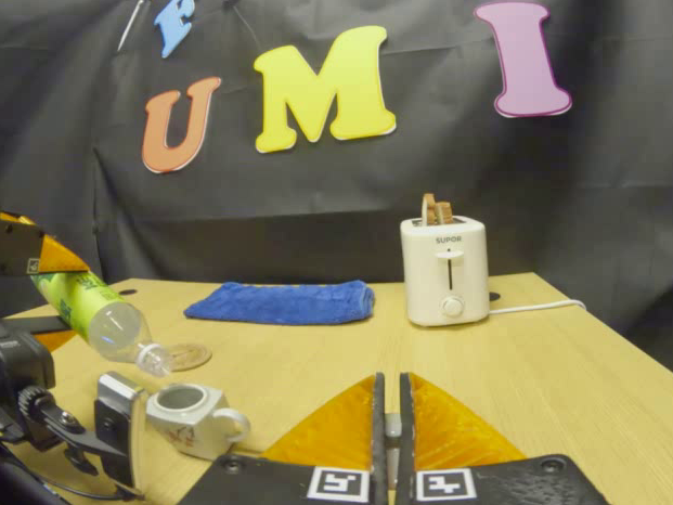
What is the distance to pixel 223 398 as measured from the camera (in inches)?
9.92

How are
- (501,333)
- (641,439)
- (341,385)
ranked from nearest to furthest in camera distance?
(641,439) → (341,385) → (501,333)

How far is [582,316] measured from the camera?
15.88 inches

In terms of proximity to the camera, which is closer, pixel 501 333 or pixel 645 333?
pixel 501 333

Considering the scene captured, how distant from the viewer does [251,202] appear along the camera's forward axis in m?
0.825

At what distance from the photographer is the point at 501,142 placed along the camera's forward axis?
0.590 m

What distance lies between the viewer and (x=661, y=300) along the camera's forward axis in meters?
0.450

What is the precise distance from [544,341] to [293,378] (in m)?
0.313

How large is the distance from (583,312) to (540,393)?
0.796 feet

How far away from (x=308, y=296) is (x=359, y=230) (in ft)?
0.670

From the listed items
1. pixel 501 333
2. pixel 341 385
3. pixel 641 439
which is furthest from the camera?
pixel 501 333

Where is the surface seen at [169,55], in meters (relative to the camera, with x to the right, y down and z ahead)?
(-0.634, -0.745, 0.925)

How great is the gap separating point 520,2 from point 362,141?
1.707ft

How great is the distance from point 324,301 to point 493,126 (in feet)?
1.659

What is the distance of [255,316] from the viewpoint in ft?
1.947

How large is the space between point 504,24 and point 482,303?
63.4cm

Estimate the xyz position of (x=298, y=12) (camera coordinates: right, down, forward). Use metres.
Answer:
(-0.143, -0.734, 0.730)

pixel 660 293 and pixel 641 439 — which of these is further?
pixel 660 293

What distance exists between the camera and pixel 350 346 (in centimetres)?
46.5

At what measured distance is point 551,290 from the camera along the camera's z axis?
545mm

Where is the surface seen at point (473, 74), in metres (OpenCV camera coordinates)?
(0.265, -0.410, 0.572)

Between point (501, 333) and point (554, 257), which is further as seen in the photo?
point (554, 257)

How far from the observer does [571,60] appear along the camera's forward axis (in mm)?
465
